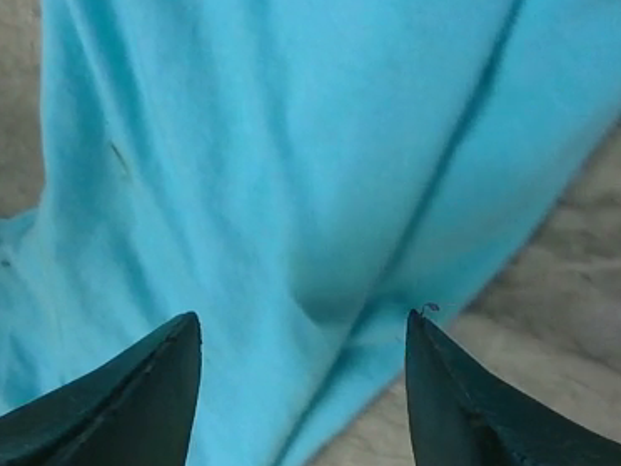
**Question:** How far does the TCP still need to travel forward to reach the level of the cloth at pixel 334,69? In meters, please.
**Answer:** 0.039 m

